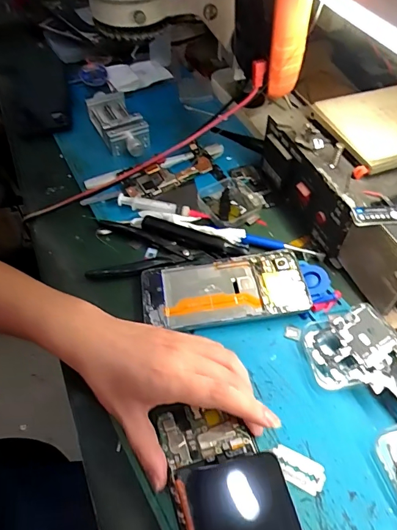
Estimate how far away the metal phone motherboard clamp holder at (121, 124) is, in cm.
58.8
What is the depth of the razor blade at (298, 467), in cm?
33.0
